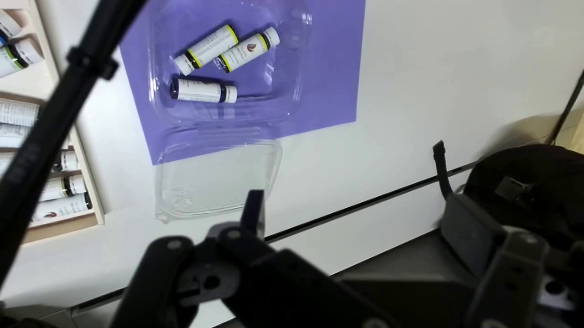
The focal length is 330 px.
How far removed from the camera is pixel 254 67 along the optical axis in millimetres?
441

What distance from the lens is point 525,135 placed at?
2.759ft

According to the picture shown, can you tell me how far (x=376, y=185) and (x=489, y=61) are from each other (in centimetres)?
32.6

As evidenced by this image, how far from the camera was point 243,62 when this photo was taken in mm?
410

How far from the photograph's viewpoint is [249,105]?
46.3 centimetres

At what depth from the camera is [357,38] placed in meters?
0.495

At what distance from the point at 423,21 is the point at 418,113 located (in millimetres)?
163

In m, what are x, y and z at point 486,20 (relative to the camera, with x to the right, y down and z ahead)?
(0.345, -0.260, 0.600)

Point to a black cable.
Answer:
(50, 119)

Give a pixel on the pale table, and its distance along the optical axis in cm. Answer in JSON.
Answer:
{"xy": [410, 68], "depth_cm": 57.0}

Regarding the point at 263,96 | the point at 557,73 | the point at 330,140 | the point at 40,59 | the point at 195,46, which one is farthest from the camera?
the point at 557,73

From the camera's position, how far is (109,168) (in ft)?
1.374

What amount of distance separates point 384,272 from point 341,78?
474 mm

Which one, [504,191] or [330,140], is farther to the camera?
[504,191]

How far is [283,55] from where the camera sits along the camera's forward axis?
1.484 ft

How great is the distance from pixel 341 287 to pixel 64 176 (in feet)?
1.357

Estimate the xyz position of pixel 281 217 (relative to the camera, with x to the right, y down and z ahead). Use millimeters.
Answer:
(-20, 92, 589)

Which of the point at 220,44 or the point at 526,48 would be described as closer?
the point at 220,44

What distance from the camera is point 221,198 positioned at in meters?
0.514
